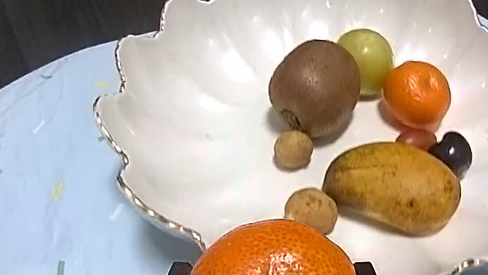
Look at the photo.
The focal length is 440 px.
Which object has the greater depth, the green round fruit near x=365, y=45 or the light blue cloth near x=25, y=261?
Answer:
green round fruit
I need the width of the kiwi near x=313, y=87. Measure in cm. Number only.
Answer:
5.4
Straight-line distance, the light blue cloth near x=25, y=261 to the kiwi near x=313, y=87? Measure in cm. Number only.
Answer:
20.3
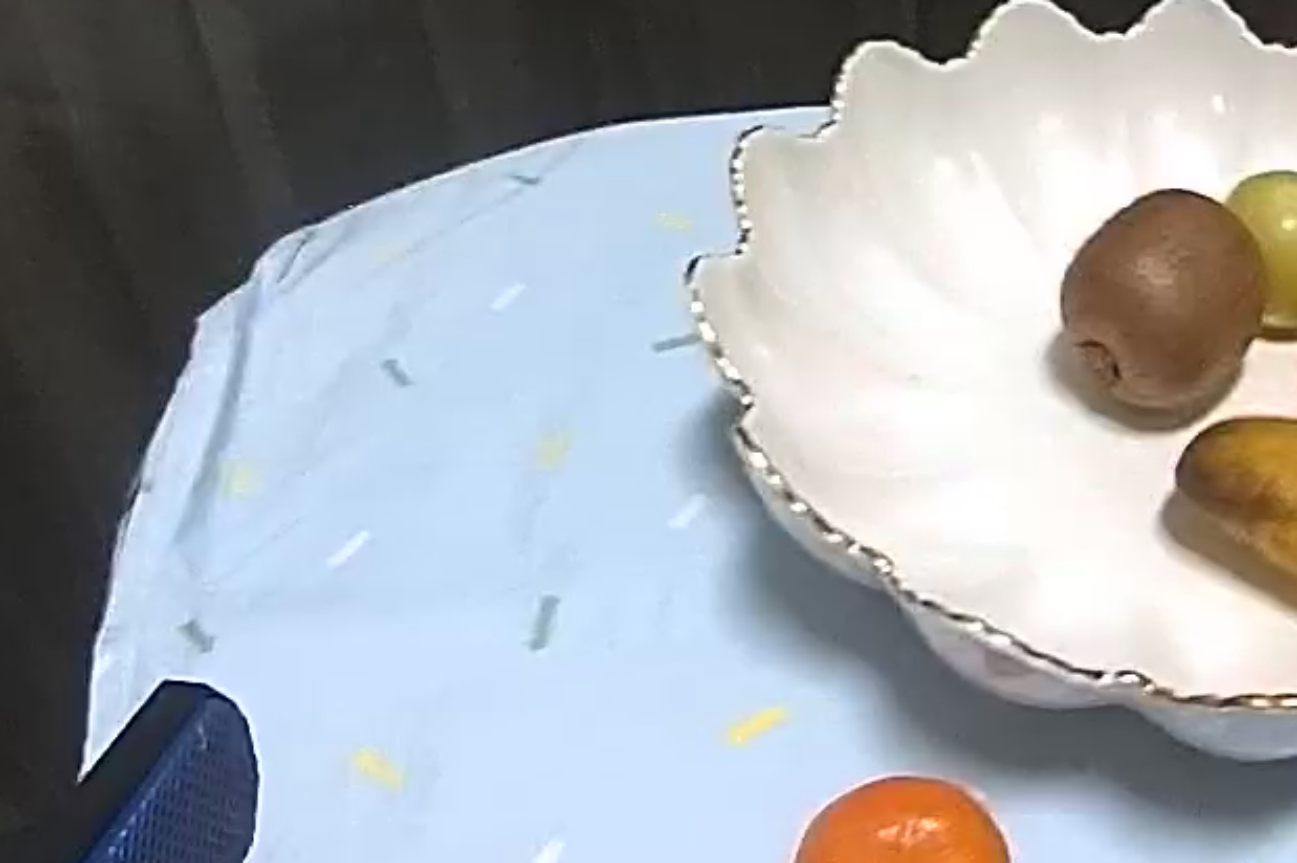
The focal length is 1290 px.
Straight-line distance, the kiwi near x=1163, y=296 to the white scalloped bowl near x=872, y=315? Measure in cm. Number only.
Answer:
9.1
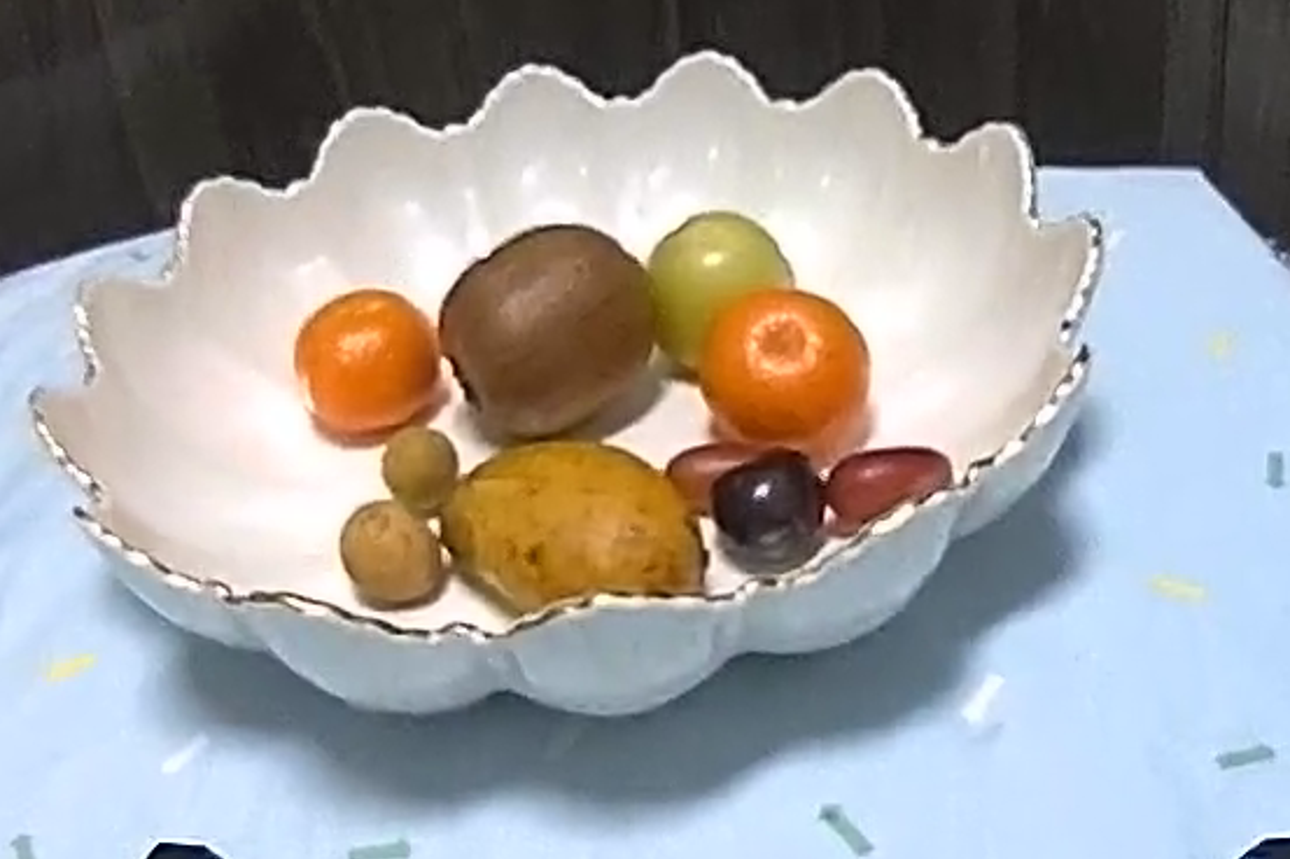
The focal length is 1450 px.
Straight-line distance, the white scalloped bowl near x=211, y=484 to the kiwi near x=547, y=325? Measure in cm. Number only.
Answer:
10.6
